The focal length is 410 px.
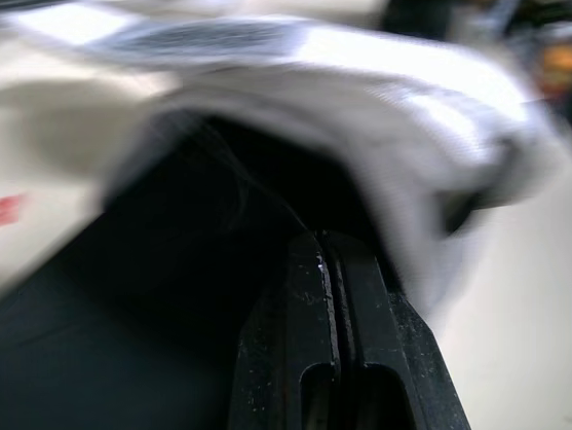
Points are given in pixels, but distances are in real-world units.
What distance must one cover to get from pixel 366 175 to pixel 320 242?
20 mm

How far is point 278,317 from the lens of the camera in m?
0.065

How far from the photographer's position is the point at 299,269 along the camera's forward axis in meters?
0.073

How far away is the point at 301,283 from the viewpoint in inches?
2.73

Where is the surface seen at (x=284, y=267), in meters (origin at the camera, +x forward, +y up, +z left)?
(0.073, -0.010, 0.000)

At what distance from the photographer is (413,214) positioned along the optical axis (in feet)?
0.288

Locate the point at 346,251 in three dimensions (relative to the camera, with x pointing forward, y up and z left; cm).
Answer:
(7.6, -0.7, -1.1)

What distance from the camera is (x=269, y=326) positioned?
2.52 inches

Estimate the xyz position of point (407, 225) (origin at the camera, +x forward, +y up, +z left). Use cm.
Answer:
(8.8, -0.2, -2.6)

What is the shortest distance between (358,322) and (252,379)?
1.8 cm

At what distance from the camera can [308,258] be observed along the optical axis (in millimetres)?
75

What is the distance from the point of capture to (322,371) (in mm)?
57

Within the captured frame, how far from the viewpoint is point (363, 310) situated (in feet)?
0.208

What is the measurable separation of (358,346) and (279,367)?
0.012m

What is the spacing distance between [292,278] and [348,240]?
16 mm

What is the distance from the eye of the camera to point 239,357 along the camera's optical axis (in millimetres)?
61
